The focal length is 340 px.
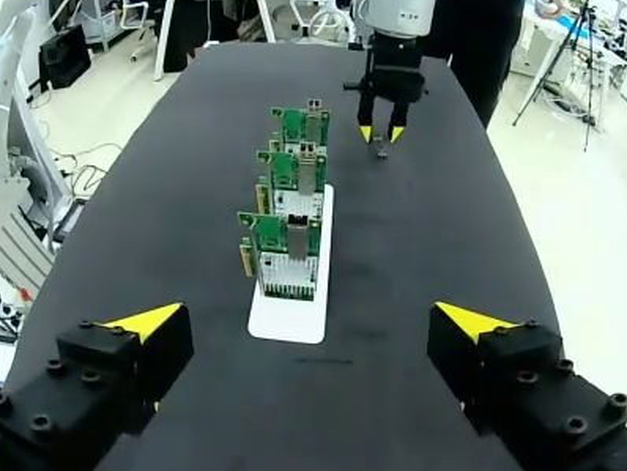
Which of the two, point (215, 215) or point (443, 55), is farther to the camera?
point (443, 55)

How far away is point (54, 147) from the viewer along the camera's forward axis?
5.814 feet

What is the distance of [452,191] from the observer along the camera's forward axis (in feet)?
1.532

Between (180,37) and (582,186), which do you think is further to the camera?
(180,37)

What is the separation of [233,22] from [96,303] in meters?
2.605

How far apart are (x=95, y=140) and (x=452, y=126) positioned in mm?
2149

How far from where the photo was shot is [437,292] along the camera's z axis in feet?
1.210

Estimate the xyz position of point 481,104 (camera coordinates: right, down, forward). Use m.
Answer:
(0.605, -0.455, 1.021)

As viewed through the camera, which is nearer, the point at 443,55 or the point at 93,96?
the point at 443,55

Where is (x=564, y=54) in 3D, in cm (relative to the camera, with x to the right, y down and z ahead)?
(242.3, -164.3, 215.1)

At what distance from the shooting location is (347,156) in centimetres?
51.1

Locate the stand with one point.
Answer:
(290, 307)

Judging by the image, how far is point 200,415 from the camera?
0.283m

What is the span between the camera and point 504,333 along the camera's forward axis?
7.9 centimetres

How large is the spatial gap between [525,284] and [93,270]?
56.5cm

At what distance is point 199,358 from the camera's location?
320mm

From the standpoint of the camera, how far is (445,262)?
39.4 centimetres

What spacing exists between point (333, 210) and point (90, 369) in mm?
391
